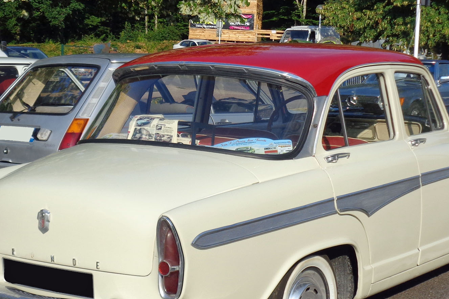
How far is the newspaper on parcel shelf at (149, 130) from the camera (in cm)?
423.8
